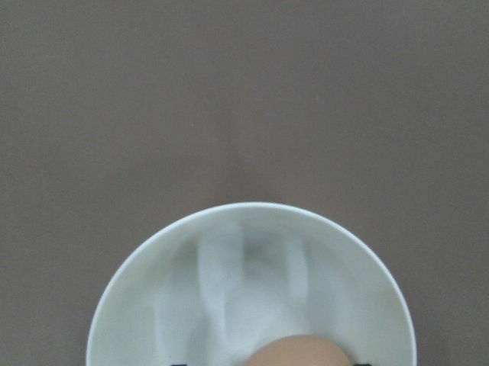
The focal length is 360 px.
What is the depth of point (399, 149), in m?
0.176
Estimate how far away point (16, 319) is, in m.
0.171
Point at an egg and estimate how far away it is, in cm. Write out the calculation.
Location: (294, 350)
Edge pixels: (257, 350), (341, 350)
Span in the image = 341 - 257 = 84 px
True span ≈ 3.8 cm
Distance from the camera = focal length * true span / span in the image = 360 * 3.8 / 84 = 16.3 cm
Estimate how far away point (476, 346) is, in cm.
18.0
